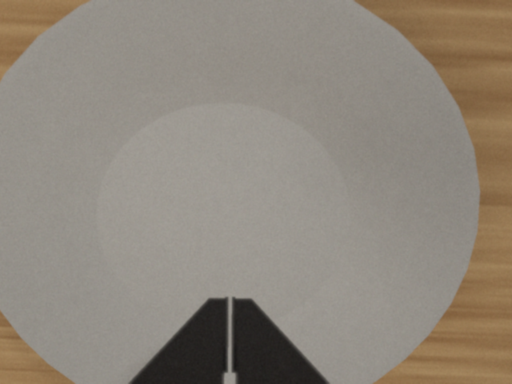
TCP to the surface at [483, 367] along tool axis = 5.8cm
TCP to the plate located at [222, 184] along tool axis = 4.8cm
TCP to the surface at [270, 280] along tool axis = 5.0cm
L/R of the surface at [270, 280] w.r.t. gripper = right
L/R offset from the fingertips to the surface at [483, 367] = 12.1cm right
